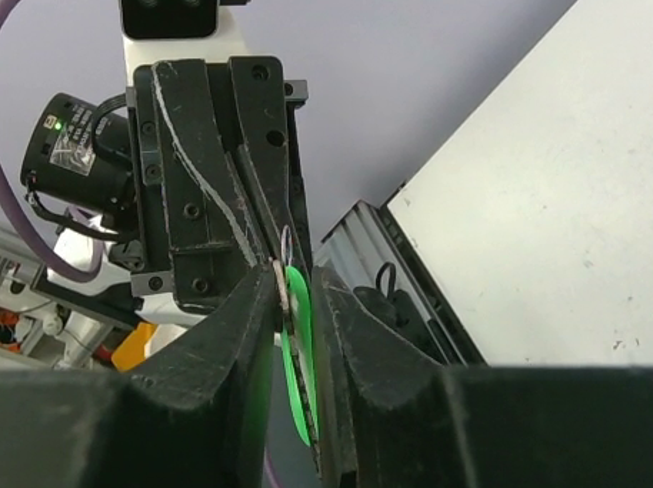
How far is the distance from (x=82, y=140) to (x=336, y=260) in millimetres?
581

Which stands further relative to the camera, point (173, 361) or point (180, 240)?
point (180, 240)

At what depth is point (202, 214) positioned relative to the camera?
0.738 feet

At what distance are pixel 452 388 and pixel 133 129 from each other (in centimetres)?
22.3

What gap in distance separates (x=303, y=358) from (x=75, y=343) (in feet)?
4.704

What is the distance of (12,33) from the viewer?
1.893 feet

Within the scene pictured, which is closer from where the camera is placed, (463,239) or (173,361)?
(173,361)

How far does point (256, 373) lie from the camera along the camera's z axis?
10.0cm

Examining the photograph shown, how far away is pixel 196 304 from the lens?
0.711ft

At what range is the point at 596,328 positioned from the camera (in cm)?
51.2

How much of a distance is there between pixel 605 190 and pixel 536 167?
91 millimetres

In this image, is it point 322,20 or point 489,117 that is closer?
point 322,20

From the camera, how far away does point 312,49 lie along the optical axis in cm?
69.3

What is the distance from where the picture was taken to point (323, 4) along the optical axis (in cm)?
66.3

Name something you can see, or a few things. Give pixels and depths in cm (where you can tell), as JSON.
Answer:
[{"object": "green tag", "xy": [303, 360], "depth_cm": 16.1}, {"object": "small silver key", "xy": [280, 281]}]

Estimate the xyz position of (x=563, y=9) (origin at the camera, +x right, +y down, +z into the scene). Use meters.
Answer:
(0.317, -0.314, 0.741)

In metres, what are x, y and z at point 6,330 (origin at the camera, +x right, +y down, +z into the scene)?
(-1.669, 0.451, 2.878)

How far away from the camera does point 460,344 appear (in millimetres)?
618
